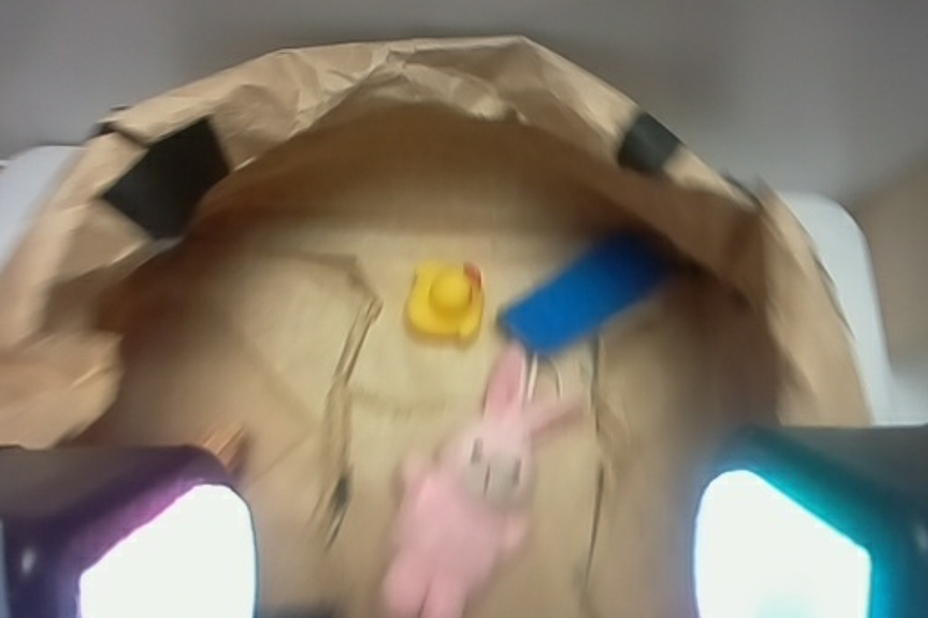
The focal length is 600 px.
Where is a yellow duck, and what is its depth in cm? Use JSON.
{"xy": [444, 303], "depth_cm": 23.6}
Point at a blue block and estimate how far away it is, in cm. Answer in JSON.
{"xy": [620, 269], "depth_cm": 24.7}
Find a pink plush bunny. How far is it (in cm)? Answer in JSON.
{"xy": [465, 516], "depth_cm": 21.0}
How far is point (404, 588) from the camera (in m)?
0.208
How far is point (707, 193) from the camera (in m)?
0.178
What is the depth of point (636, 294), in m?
0.243
